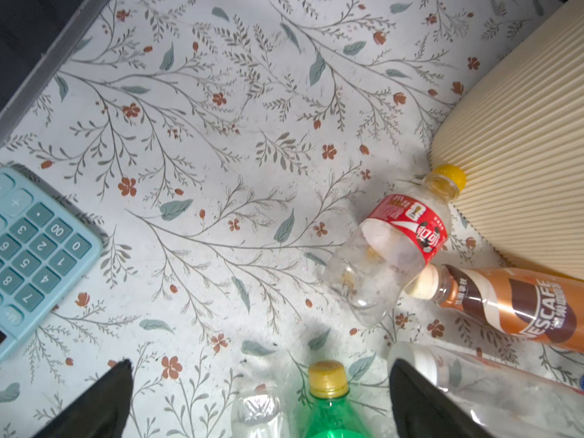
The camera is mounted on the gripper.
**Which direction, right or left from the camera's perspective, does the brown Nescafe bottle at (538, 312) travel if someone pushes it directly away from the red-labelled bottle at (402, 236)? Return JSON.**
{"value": "right"}

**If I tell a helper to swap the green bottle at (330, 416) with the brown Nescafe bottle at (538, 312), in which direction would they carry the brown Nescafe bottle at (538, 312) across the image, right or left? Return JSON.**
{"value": "left"}

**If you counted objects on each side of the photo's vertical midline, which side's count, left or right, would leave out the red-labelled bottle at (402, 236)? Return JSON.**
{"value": "left"}

